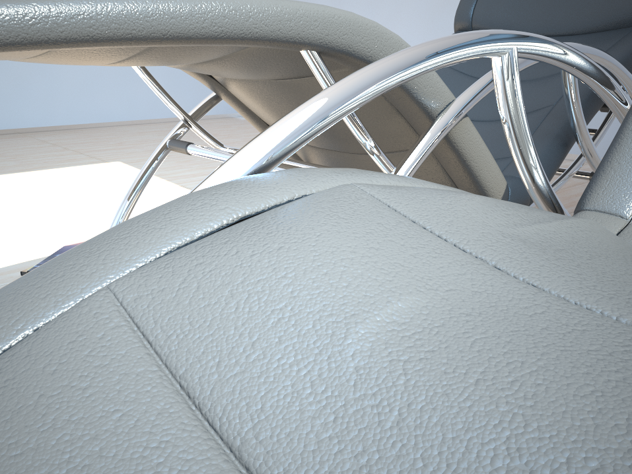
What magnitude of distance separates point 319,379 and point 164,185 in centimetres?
290

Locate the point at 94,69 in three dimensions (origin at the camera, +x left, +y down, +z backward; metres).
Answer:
(2.02, -1.52, -5.31)

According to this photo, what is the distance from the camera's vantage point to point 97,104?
213 inches

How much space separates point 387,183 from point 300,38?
0.42 m

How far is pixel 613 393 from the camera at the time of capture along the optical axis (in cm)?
22

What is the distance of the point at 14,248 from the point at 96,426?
2014 mm

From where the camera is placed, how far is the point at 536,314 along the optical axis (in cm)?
28

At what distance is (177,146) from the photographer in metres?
1.45

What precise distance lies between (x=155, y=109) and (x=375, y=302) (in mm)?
5880

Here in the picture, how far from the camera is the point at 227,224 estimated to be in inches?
14.9

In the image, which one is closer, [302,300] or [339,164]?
[302,300]

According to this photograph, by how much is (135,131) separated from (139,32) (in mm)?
4722

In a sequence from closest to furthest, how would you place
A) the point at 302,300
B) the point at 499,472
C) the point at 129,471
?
the point at 499,472, the point at 129,471, the point at 302,300

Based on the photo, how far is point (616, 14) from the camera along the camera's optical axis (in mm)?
1714

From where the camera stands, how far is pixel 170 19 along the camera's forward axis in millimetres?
702

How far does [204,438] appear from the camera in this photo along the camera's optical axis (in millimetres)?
241

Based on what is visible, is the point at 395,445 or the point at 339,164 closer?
the point at 395,445

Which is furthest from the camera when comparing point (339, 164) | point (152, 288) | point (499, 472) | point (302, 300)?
point (339, 164)

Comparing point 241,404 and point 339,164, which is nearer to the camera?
point 241,404

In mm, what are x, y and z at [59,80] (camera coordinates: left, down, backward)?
(2257, -1373, -5137)

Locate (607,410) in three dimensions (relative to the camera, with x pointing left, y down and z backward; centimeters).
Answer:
(-10, 6, -21)

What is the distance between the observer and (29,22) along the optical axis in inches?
24.3

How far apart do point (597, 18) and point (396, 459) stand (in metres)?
1.90
